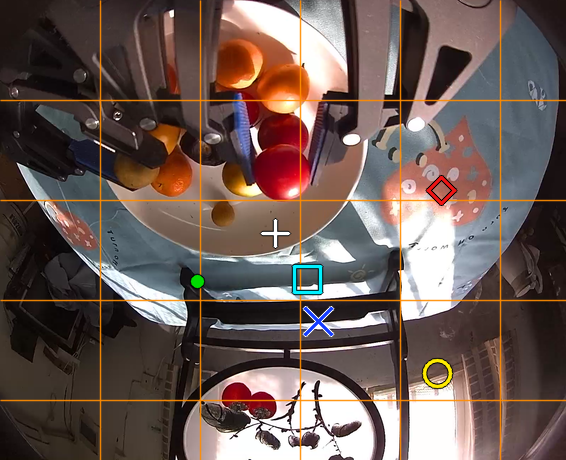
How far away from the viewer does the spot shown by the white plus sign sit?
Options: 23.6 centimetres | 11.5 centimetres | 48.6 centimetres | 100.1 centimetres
23.6 centimetres
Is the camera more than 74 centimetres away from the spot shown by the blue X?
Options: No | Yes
No
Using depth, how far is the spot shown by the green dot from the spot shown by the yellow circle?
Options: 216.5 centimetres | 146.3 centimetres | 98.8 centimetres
98.8 centimetres
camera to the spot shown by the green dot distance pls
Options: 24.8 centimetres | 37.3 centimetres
37.3 centimetres
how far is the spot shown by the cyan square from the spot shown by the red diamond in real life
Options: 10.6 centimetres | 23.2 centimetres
23.2 centimetres
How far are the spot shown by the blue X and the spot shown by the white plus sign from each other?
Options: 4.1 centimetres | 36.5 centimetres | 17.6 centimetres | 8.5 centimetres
17.6 centimetres
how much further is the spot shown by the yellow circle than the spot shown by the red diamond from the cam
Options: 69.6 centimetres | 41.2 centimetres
41.2 centimetres
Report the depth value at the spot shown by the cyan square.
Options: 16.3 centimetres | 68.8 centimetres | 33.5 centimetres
33.5 centimetres
